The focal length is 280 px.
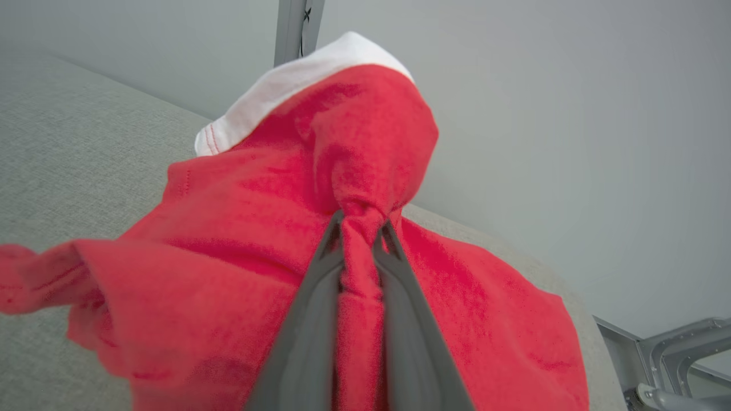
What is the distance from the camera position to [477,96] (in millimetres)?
446

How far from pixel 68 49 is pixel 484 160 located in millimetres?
827

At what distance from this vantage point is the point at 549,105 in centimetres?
43.1

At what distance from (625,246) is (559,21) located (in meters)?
0.50

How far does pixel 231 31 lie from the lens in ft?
1.47

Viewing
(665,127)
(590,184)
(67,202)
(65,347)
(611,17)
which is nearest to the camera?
(65,347)

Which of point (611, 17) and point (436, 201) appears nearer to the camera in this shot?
point (611, 17)

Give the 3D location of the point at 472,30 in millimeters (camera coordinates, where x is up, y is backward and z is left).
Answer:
(237, -387, -152)

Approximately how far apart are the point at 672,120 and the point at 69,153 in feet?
2.33

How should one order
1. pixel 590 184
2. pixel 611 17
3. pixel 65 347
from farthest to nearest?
pixel 590 184
pixel 611 17
pixel 65 347

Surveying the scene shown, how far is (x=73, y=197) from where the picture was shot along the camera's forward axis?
0.17m

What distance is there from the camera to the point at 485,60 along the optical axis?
40.8 centimetres

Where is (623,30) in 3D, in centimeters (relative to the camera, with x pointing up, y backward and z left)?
(22.1, -34.7, -33.9)

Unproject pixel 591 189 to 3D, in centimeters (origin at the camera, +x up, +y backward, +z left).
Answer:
(2.0, -50.9, -42.2)

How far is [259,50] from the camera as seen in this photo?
0.46 meters

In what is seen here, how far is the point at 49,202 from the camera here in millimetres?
160

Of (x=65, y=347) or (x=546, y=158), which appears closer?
(x=65, y=347)

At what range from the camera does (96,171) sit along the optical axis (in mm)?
185

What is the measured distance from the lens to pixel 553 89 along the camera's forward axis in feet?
1.36

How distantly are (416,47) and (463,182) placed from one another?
0.27 metres

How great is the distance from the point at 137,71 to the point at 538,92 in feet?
2.33

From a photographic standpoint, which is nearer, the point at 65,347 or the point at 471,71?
the point at 65,347

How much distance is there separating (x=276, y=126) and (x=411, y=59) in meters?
0.35
